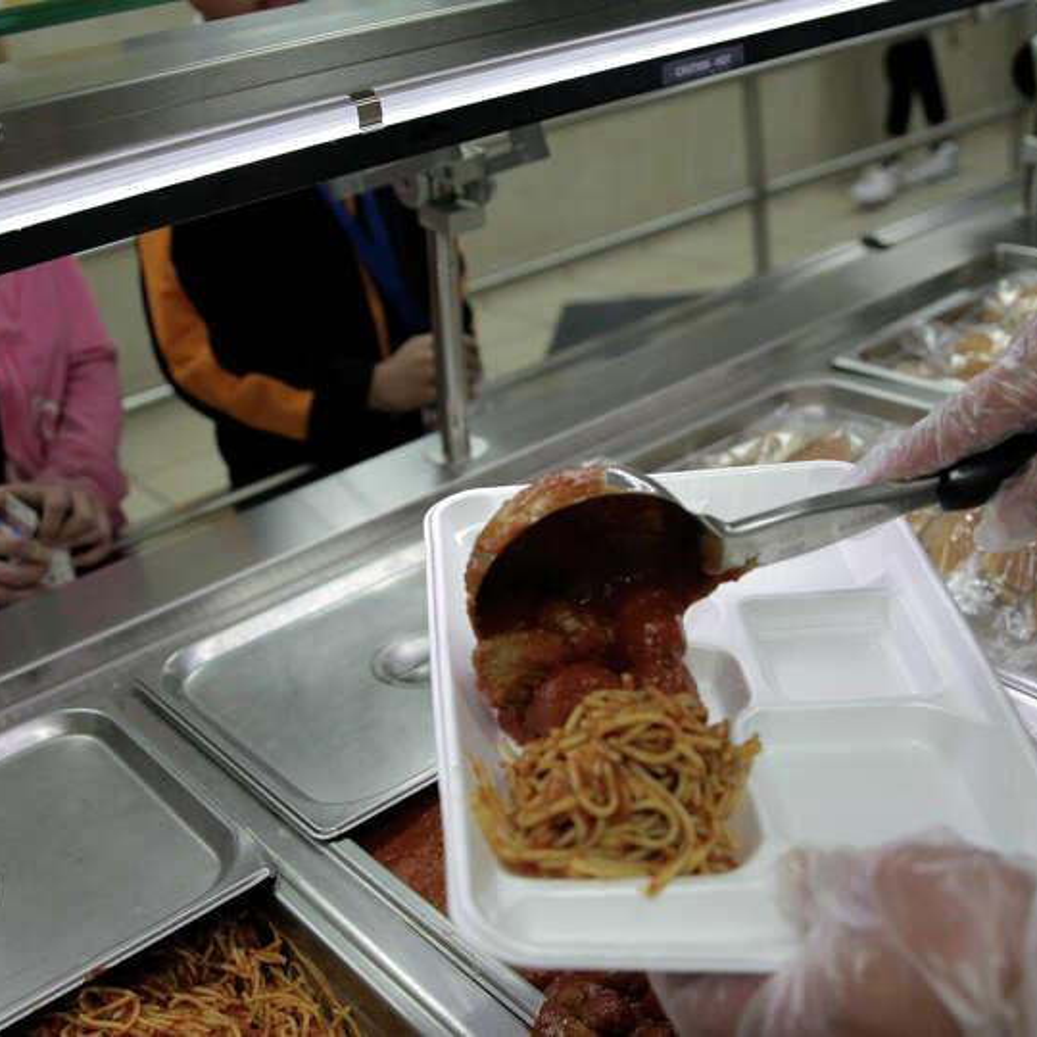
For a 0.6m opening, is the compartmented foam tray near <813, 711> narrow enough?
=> Yes
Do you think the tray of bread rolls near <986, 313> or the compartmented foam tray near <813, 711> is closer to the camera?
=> The compartmented foam tray, I think.
